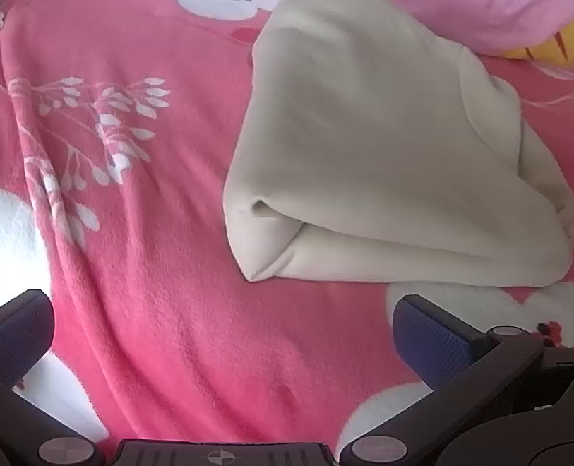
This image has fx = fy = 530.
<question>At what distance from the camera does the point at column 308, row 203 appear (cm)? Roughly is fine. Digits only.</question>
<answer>26</answer>
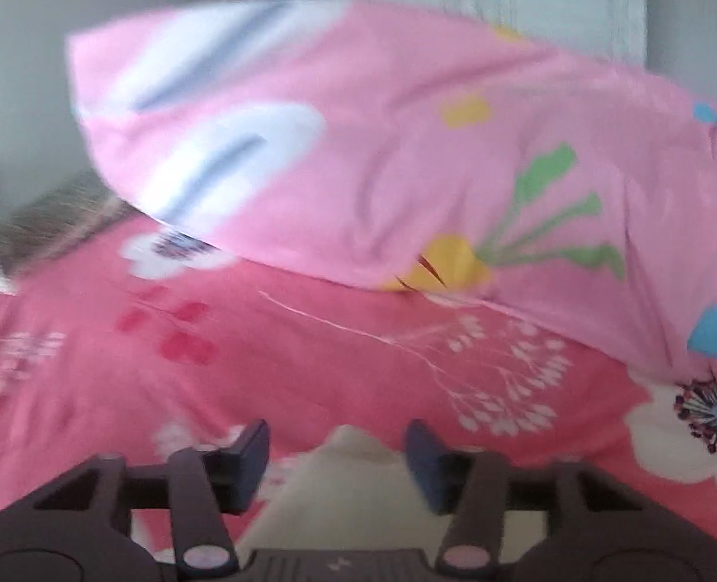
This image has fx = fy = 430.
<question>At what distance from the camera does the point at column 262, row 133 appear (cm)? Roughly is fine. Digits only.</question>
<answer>51</answer>
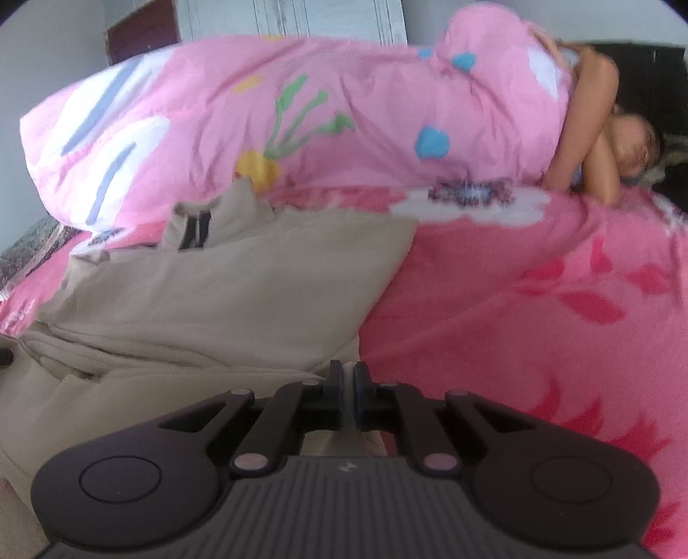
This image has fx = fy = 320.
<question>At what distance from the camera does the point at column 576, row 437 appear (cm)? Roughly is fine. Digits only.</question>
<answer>5</answer>
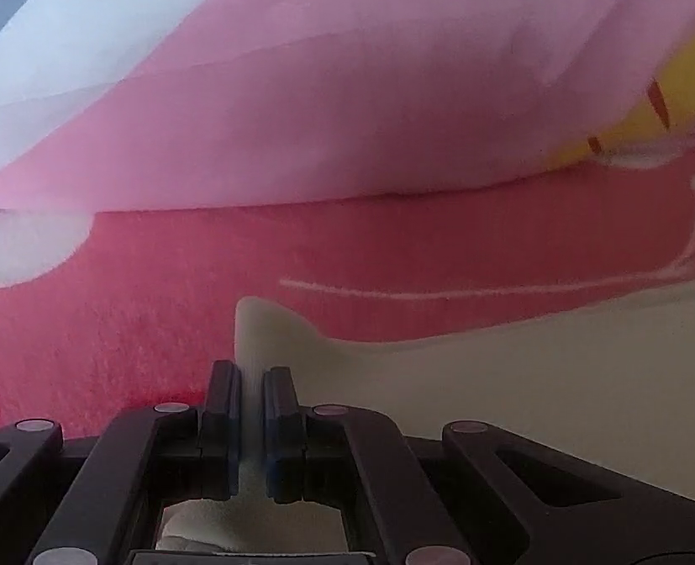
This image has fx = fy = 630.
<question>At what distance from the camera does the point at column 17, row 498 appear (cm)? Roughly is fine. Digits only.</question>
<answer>7</answer>
